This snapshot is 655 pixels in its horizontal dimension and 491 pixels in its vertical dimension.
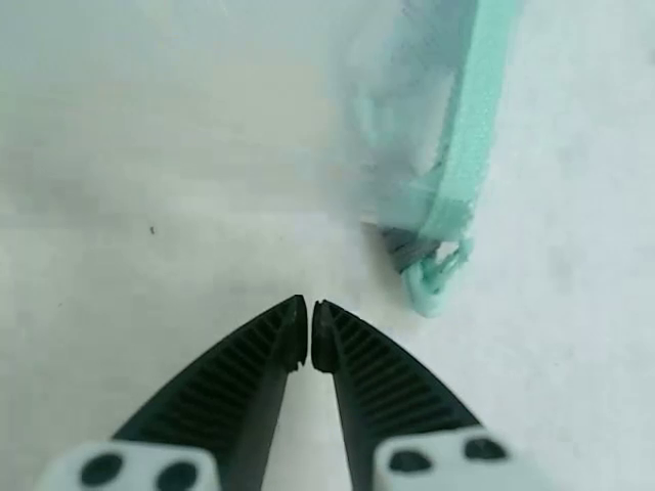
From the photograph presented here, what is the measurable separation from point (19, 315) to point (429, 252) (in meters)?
0.143

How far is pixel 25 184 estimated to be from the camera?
0.164 meters

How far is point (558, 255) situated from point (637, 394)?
0.059 meters

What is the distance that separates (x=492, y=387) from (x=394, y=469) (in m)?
0.113

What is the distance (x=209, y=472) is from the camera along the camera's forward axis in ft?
0.233

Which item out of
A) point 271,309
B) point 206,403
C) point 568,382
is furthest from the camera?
point 568,382

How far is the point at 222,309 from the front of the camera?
16.1 cm

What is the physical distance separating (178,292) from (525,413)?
0.132 meters

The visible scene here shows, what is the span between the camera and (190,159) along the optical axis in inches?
6.61

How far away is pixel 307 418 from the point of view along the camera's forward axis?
15.9 centimetres

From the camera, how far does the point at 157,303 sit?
161 mm

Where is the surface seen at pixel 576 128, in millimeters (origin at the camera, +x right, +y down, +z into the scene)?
(105, -45, 192)

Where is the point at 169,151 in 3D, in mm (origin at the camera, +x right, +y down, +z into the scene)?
(-55, -31, 168)

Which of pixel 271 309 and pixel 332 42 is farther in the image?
pixel 332 42

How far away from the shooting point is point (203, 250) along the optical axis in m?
0.164

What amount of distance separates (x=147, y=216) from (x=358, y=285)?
0.079 meters

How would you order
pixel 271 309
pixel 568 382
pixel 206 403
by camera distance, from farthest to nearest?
pixel 568 382 → pixel 271 309 → pixel 206 403

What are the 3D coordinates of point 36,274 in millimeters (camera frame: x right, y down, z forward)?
(-99, 13, 162)

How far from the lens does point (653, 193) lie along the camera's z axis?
0.190m

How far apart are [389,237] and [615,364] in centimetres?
9.9

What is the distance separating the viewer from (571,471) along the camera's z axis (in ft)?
0.552

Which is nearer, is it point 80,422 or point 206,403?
point 206,403
